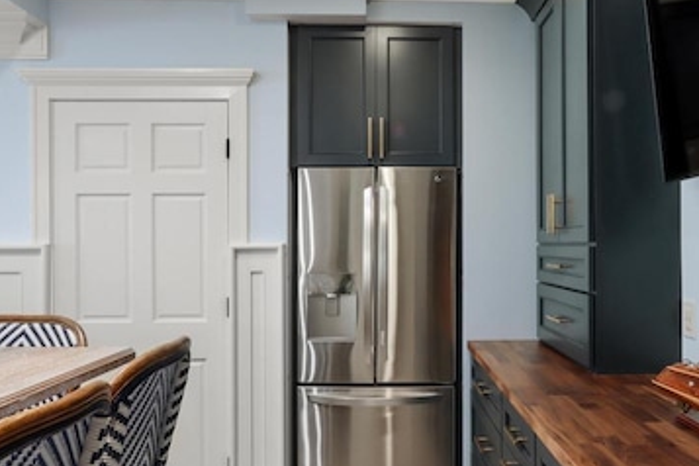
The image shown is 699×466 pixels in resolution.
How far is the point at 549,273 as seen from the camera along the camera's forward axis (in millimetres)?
2527

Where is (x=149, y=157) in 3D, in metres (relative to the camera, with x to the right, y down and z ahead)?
(-0.87, -0.33, 3.01)

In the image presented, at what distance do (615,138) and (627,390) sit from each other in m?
0.78

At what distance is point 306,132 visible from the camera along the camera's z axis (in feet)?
9.76

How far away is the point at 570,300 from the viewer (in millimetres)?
2243

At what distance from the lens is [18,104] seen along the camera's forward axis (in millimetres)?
3059

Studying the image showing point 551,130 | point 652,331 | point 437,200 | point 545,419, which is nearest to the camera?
point 545,419

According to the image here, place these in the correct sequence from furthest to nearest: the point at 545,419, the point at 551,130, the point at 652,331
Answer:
the point at 551,130 → the point at 652,331 → the point at 545,419

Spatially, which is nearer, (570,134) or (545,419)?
(545,419)

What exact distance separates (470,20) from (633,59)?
1065 mm

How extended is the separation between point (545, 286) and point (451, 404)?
0.69 meters

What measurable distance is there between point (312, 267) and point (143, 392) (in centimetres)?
156

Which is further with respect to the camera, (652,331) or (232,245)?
(232,245)

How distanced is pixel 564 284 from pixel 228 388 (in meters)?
1.52

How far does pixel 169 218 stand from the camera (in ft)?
9.87

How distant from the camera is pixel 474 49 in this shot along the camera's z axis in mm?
2892

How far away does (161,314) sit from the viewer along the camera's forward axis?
3009 mm

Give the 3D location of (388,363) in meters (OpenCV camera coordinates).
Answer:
(0.18, 0.57, 2.88)

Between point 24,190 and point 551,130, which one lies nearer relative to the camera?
point 551,130

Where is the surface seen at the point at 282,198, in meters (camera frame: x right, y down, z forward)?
(-0.28, -0.15, 2.95)

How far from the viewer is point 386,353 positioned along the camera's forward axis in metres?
2.88

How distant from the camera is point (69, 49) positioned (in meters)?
3.05

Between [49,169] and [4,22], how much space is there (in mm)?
629
